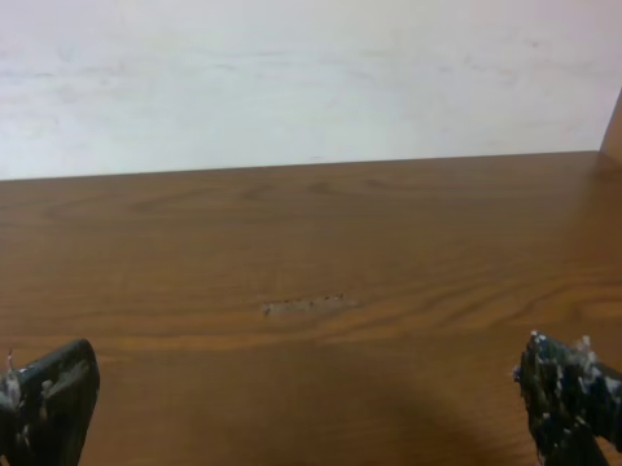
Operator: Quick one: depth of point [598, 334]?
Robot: Looks like 0.329 m.
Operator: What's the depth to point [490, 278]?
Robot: I'd estimate 0.387 m.
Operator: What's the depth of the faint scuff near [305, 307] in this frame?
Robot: I'd say 0.354 m.
